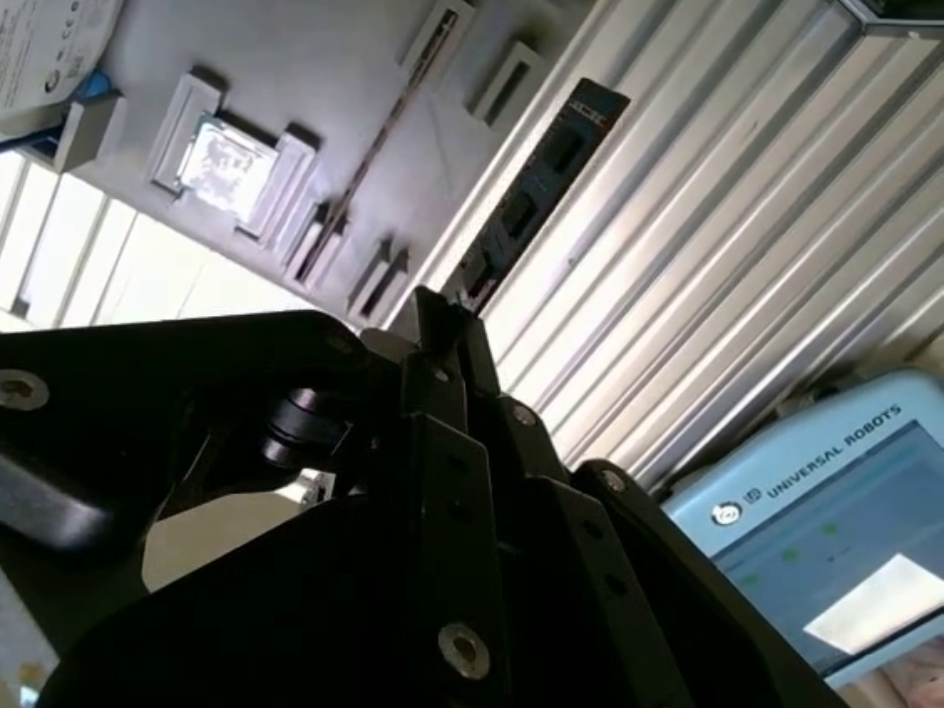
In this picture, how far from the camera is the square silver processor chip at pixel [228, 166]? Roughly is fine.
~0.30 m
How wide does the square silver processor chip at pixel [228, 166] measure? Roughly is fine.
~0.04 m
